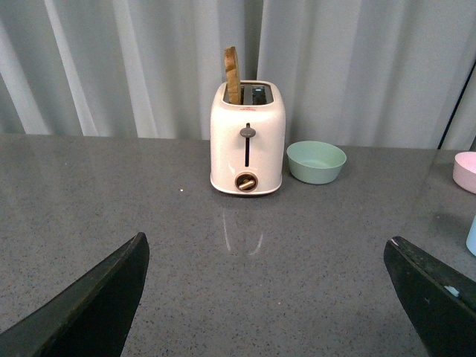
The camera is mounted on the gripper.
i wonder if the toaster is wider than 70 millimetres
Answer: yes
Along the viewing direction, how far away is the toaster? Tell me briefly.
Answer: Maybe 448 millimetres.
